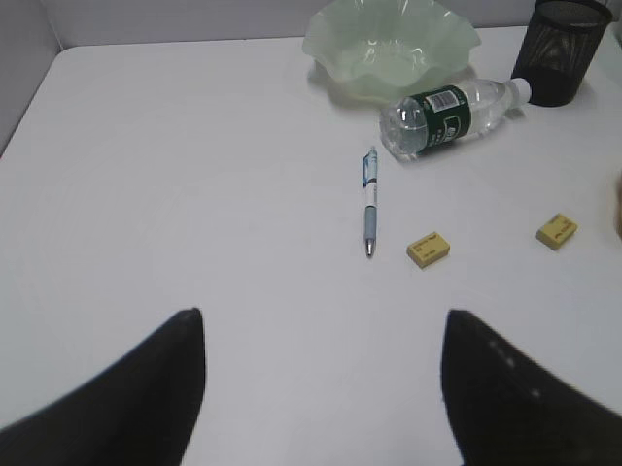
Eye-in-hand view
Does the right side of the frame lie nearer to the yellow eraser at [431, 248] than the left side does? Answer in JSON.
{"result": "yes"}
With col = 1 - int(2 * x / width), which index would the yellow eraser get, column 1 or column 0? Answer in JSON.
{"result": "column 0"}
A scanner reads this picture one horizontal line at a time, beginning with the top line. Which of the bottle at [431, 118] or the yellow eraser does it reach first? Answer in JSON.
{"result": "the bottle"}
